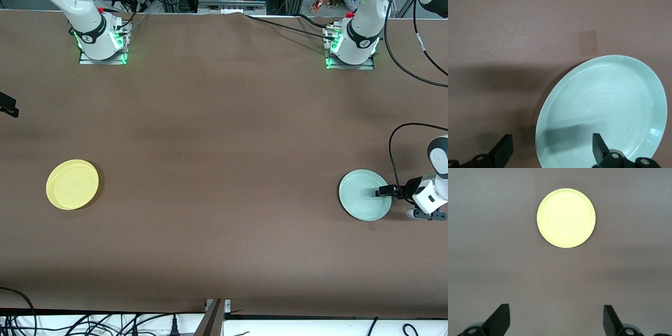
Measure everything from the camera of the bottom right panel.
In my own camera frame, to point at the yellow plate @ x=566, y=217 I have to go up.
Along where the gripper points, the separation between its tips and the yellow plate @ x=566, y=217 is 37.0 centimetres.
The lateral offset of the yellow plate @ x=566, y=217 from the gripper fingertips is 0.8 centimetres to the right.
